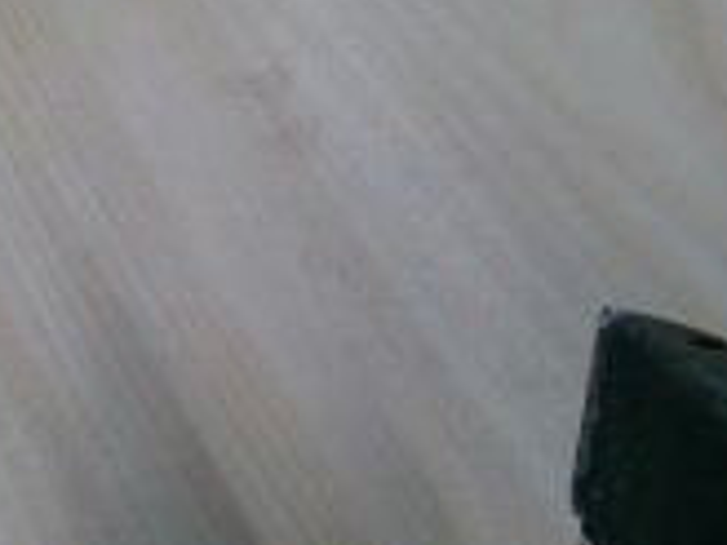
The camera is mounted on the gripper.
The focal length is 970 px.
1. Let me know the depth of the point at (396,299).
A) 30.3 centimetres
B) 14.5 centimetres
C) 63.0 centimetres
B) 14.5 centimetres
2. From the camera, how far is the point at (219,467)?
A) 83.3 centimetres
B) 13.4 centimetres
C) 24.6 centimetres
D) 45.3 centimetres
B) 13.4 centimetres
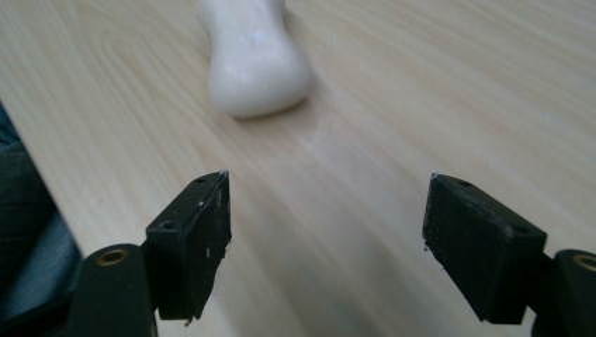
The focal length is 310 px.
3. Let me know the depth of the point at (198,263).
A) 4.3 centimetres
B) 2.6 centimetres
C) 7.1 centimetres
C) 7.1 centimetres
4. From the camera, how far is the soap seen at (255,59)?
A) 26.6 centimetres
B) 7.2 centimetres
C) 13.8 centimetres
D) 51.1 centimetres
C) 13.8 centimetres
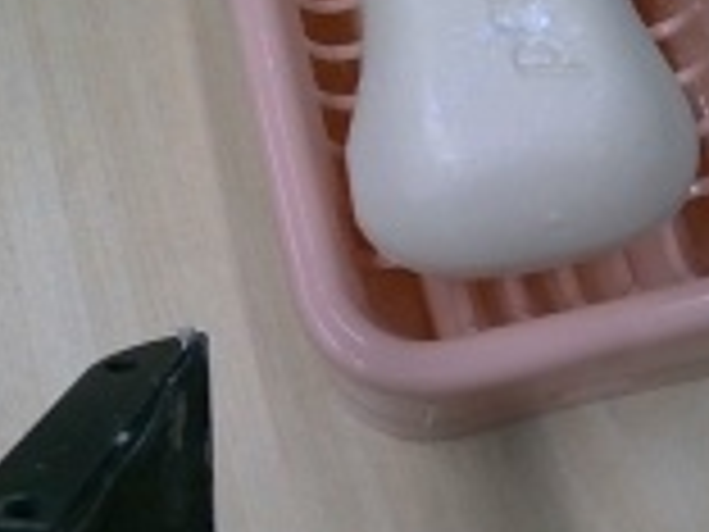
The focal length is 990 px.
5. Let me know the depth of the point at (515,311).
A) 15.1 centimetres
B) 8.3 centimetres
A) 15.1 centimetres
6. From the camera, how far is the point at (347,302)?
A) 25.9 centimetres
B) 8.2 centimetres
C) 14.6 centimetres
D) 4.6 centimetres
C) 14.6 centimetres
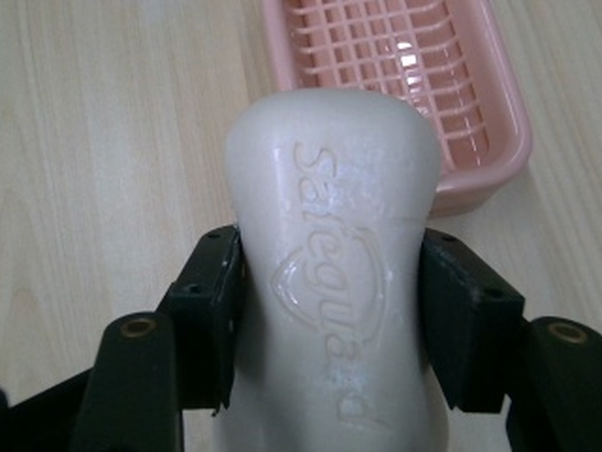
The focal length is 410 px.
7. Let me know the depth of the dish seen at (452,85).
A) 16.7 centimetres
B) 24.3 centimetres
A) 16.7 centimetres
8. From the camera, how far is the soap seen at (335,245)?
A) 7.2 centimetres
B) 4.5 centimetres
A) 7.2 centimetres
